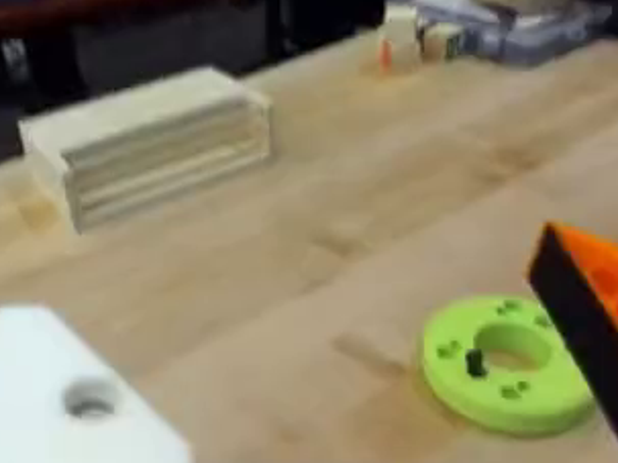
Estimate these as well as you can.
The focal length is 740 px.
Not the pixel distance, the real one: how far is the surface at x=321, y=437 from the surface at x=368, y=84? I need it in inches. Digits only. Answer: 17.6
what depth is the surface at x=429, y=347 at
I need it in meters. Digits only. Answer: 0.411
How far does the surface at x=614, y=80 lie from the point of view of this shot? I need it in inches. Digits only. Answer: 29.0
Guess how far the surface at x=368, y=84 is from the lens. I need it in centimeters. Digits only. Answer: 75.0
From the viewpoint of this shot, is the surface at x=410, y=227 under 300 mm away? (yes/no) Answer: No
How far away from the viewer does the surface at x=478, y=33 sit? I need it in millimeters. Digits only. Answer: 780
